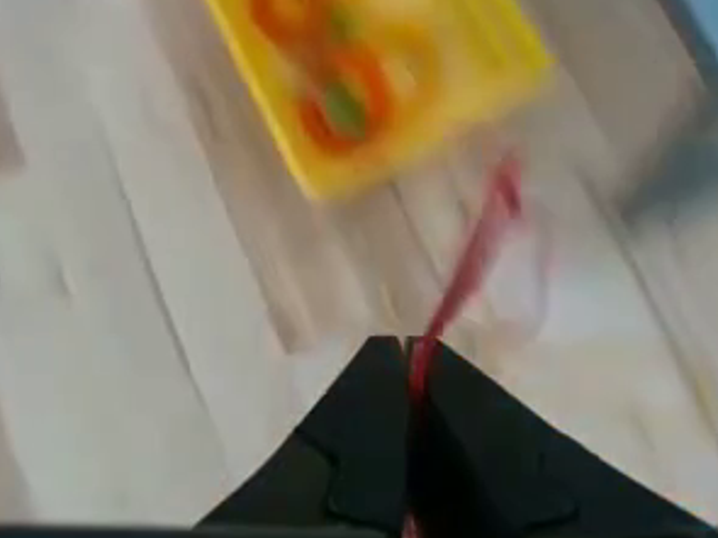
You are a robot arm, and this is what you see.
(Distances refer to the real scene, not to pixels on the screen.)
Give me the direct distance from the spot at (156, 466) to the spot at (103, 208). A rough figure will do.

13 centimetres

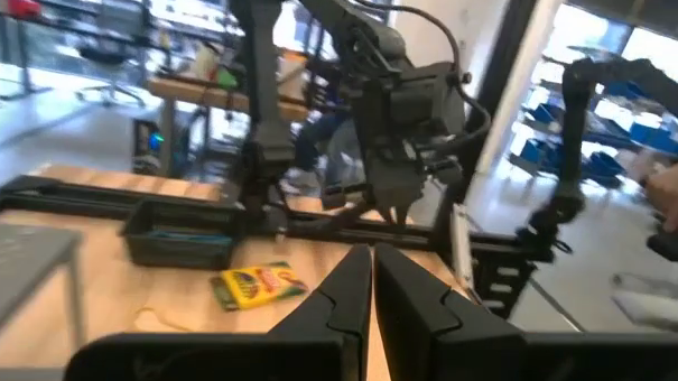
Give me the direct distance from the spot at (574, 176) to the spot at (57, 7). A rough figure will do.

456 centimetres

